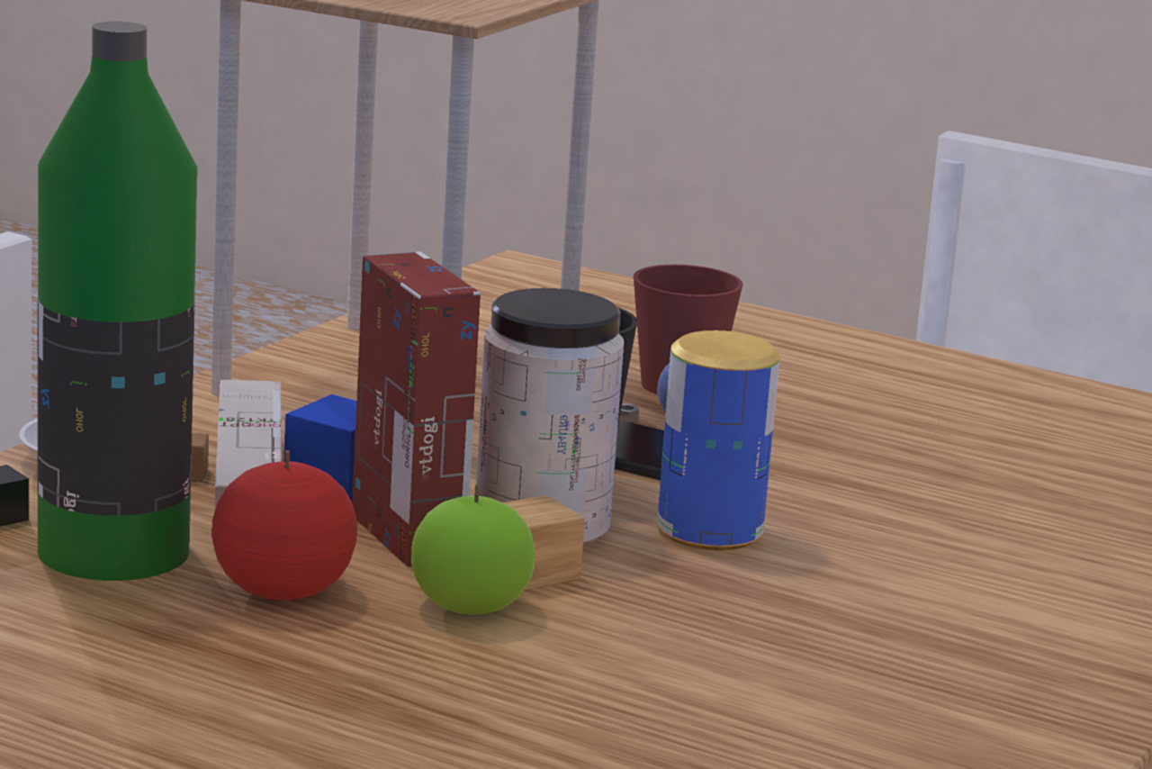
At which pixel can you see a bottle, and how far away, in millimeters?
(115, 324), 1487 millimeters

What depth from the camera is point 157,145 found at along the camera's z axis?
4.841 feet

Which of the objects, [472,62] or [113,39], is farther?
[472,62]

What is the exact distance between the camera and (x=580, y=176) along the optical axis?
1.89m

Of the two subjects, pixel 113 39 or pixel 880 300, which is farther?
pixel 880 300

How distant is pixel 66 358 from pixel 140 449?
6.6 cm

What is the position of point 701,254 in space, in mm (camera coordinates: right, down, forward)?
(223, -231, 4784)

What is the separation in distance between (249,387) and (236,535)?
0.875ft

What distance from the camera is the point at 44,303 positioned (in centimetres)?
150.3

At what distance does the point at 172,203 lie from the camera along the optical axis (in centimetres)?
148.2

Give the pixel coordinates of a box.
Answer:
(412,394)

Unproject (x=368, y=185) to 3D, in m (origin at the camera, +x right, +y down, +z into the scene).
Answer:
(-0.152, -0.146, 1.973)

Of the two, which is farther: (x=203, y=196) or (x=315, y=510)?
(x=203, y=196)

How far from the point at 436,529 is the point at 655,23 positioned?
130.04 inches

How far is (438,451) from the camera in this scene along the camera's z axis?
1567mm

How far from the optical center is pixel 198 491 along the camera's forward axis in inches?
66.03

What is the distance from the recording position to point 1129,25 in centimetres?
428.3

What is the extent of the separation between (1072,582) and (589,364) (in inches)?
12.76

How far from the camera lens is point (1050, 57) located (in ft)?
14.31
